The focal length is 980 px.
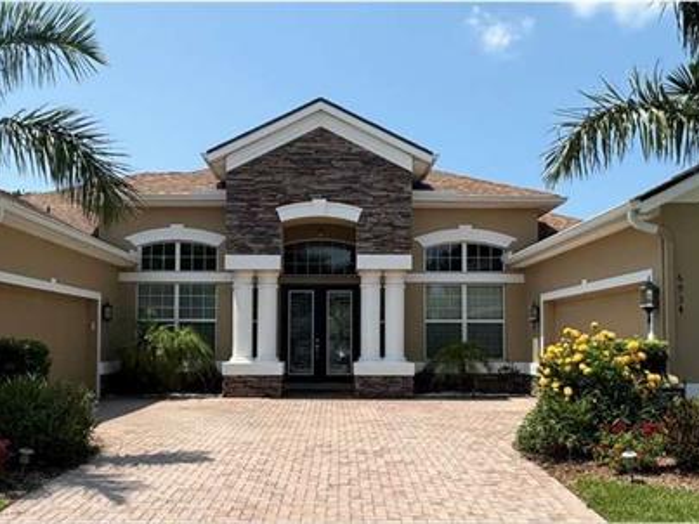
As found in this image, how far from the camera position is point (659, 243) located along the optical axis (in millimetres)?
13009

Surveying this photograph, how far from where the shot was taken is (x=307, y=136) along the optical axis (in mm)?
18817

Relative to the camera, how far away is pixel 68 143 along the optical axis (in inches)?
419

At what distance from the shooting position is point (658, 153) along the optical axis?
426 inches

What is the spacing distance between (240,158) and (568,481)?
11230mm

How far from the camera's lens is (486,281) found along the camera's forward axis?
20.1m

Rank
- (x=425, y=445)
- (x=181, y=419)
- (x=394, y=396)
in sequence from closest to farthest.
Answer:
1. (x=425, y=445)
2. (x=181, y=419)
3. (x=394, y=396)

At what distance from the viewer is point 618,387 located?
11.1 metres

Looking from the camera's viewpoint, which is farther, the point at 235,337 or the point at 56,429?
the point at 235,337

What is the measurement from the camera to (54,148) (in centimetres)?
1054

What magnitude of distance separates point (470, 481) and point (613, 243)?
6.81 metres

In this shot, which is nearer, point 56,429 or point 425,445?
point 56,429

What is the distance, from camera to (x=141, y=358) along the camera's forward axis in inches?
730

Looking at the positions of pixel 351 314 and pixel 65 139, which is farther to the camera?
pixel 351 314

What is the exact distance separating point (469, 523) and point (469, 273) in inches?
507

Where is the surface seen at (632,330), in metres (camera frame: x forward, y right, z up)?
(14.29, 4.10, -1.00)

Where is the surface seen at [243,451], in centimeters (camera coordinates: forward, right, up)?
(1092, -119, -212)

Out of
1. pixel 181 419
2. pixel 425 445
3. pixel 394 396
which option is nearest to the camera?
pixel 425 445

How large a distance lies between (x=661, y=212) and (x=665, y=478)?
442cm

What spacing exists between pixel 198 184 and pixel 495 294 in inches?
264

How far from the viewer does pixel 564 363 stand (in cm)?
1108

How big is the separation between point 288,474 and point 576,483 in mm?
2712

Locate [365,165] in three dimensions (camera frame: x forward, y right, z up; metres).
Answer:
(18.88, 0.30, 1.86)
